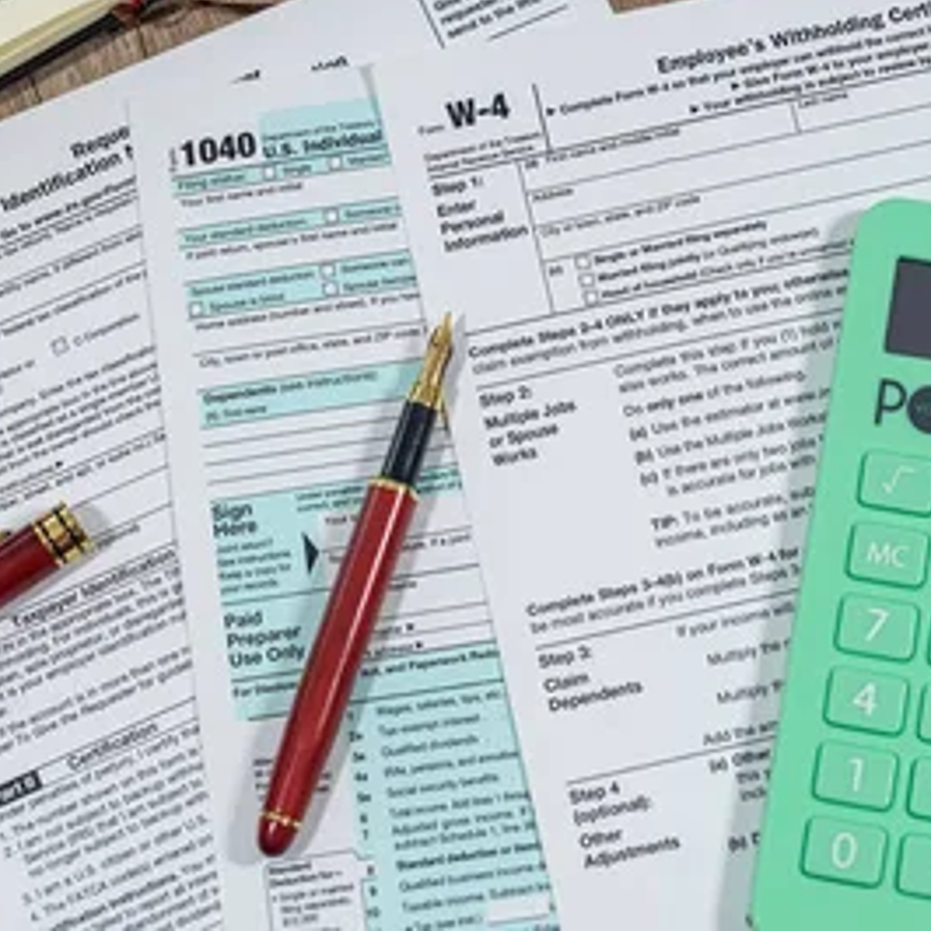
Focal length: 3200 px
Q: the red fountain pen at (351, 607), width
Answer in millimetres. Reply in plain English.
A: To grasp the red fountain pen at (351, 607), the gripper must open about 11 mm.
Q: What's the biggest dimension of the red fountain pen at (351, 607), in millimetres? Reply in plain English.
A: Based on the photo, the length of the red fountain pen at (351, 607) is estimated at 125 mm.
